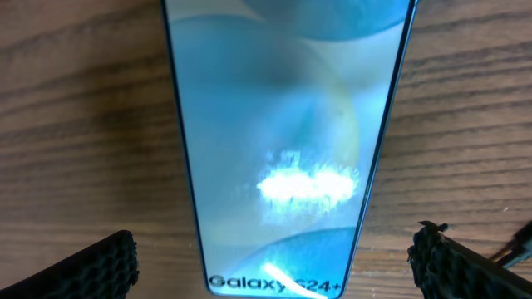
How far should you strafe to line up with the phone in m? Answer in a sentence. The lateral offset of the phone from the gripper fingertips is 0.007 metres to the right.
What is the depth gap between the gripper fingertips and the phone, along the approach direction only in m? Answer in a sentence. Along the gripper's pointing direction, the phone lies ahead of the fingertips by 0.018 metres.
